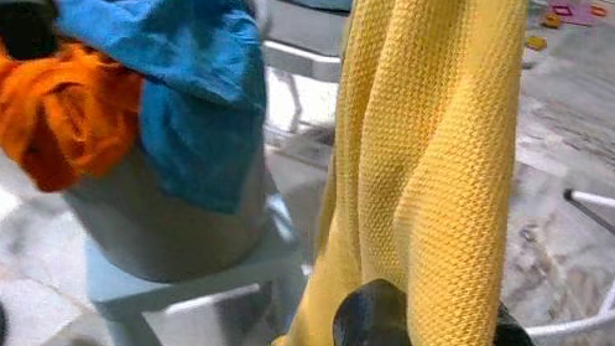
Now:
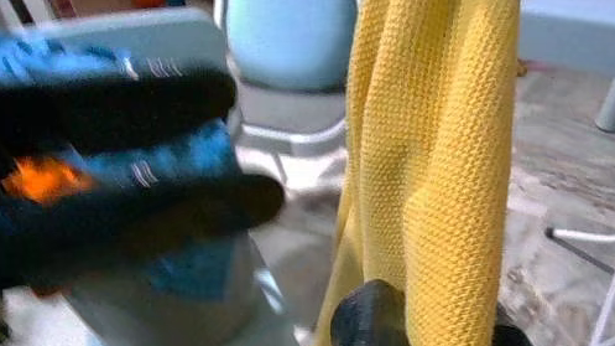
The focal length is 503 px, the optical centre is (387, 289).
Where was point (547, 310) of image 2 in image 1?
[558, 272]
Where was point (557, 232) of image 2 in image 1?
[576, 194]
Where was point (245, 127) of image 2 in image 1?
[266, 42]
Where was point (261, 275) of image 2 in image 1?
[272, 201]
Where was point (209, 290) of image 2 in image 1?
[221, 205]
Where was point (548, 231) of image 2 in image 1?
[567, 192]
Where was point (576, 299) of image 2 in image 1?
[588, 264]
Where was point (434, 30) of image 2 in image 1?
moved
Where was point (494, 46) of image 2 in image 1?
on the gripper
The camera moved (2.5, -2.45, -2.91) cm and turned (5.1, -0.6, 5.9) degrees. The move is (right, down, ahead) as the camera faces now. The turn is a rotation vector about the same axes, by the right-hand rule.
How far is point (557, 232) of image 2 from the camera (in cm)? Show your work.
Match in image 1: (576, 194)
Lens distortion: small
Corrected for the turn = (576, 194) rotated by (-5.1, 0.6, -5.9) degrees = (571, 220)
Parallax in x = 571 - 557 = 14 px
Pixels from centre = 571 - 387 = 184 px
Depth = (focal length · move right - pixels from centre · move ahead) / parallax = (503 · 2.5 - 184 · (-2.91)) / 14 = (1257.5 - (-535.44)) / 14 = 1792.94 / 14 = 128.1 cm
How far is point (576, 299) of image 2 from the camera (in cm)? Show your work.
Match in image 1: (588, 264)
Lens distortion: small
Corrected for the turn = (588, 264) rotated by (-5.1, 0.6, -5.9) degrees = (592, 288)
Parallax in x = 592 - 576 = 16 px
Pixels from centre = 592 - 387 = 205 px
Depth = (focal length · move right - pixels from centre · move ahead) / parallax = (503 · 2.5 - 205 · (-2.91)) / 16 = (1257.5 - (-596.55)) / 16 = 1854.05 / 16 = 115.9 cm
